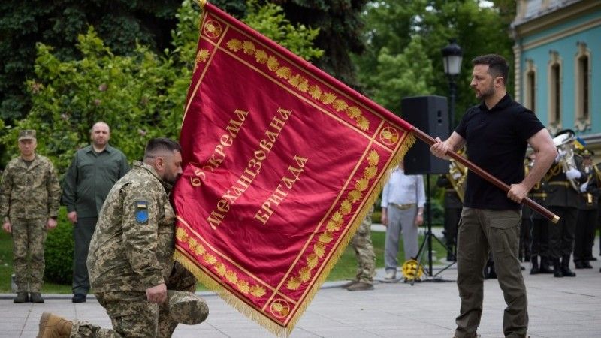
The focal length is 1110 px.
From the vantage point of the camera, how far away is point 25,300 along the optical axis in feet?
46.4

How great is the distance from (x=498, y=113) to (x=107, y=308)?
11.6 ft

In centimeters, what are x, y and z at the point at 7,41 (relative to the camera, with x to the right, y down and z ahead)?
(-683, -296, 2594)

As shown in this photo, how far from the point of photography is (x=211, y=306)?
13.6 meters

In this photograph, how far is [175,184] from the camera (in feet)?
26.6

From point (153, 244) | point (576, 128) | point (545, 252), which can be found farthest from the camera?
point (576, 128)

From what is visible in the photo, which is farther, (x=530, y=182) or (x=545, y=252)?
(x=545, y=252)

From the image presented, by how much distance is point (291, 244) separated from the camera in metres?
8.02

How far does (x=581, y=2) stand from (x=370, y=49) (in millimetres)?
15590

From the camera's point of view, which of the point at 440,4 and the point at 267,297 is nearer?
the point at 267,297

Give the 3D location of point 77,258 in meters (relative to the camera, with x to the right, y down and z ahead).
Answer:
(-2.89, 1.16, 14.39)

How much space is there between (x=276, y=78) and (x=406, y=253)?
10.2 metres

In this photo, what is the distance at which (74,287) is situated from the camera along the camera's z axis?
46.1 ft

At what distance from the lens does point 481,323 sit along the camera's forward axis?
38.4ft

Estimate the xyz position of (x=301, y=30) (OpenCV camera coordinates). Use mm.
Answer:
(21, -2640, 21234)

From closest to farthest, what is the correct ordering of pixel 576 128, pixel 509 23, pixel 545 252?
pixel 545 252 → pixel 576 128 → pixel 509 23

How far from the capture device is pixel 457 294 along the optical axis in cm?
1517

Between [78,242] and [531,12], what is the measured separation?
37.7m

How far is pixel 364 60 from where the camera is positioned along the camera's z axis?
206ft

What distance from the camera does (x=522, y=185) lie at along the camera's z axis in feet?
28.6

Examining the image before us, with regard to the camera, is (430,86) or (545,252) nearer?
(545,252)

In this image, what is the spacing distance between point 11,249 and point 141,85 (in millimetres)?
6993

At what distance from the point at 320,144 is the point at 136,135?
1012 cm
